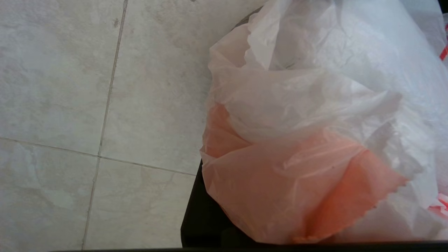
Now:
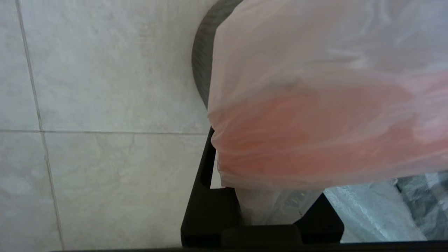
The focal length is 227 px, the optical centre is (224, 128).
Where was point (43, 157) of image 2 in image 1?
[92, 178]
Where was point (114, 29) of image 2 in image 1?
[183, 85]
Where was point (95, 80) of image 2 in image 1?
[155, 122]
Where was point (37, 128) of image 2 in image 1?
[95, 153]
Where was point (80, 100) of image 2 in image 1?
[138, 136]
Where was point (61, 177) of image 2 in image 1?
[100, 199]
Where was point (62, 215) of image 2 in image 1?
[90, 233]
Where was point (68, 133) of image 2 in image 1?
[119, 162]
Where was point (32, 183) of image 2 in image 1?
[75, 199]
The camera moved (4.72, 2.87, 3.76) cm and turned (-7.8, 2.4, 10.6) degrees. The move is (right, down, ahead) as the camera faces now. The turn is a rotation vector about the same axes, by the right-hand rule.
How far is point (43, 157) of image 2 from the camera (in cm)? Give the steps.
Same point in image 1: (92, 178)
Lens distortion: small
Without the rotation = (92, 178) rotated by (7.8, -2.4, -10.6) degrees = (92, 171)
Disparity in x = 92 − 43 = 49 px
Pixels from centre = 92 − 224 = -132 px
Depth = (focal length × move right − pixels from centre × move ahead) / disparity = (227 × 4.72 − (-132) × 3.76) / 49 = (1071.44 − (-496.32)) / 49 = 1567.76 / 49 = 32.0 cm
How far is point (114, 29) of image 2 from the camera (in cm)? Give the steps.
Same point in image 1: (183, 85)
Lens distortion: small
Without the rotation = (183, 85) rotated by (7.8, -2.4, -10.6) degrees = (161, 61)
Disparity in x = 161 − 114 = 47 px
Pixels from centre = 161 − 224 = -63 px
Depth = (focal length × move right − pixels from centre × move ahead) / disparity = (227 × 4.72 − (-63) × 3.76) / 47 = (1071.44 − (-236.88)) / 47 = 1308.32 / 47 = 27.8 cm
